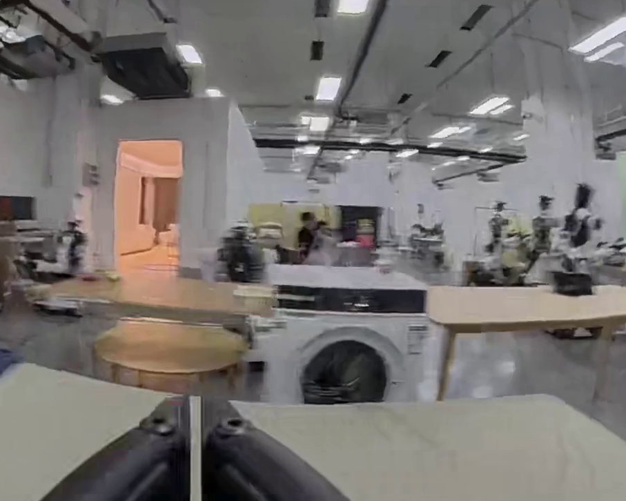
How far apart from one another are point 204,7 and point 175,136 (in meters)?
2.794

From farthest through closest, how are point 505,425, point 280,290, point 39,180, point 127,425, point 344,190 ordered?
point 344,190 → point 39,180 → point 280,290 → point 505,425 → point 127,425

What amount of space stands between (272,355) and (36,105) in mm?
6222

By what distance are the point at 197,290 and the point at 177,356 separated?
0.319m

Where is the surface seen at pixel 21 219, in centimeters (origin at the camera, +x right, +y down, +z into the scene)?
(-405.6, -41.9, 443.8)

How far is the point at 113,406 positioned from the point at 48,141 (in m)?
6.010

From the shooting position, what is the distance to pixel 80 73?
5.091 meters

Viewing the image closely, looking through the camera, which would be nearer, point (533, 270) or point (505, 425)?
point (505, 425)

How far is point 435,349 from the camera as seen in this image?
150.2cm

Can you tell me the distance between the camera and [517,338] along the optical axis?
160.76 inches

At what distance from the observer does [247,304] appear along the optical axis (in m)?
1.522

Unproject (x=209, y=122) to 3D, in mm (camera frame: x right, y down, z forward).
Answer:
(-1651, -2136, 6121)

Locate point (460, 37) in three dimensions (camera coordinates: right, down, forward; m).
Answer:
(3.531, -4.478, 7.651)

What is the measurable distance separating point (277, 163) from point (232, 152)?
2.237m

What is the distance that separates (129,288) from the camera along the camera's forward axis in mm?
1637

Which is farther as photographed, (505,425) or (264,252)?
(264,252)

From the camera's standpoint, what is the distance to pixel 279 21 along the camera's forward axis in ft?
23.309

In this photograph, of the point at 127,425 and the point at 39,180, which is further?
the point at 39,180

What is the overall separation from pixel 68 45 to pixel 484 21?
787.6 cm

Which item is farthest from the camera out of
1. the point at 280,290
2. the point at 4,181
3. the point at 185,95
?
the point at 185,95

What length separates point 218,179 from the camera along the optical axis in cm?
619.5

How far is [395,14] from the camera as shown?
22.770ft

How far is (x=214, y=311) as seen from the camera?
1413 mm
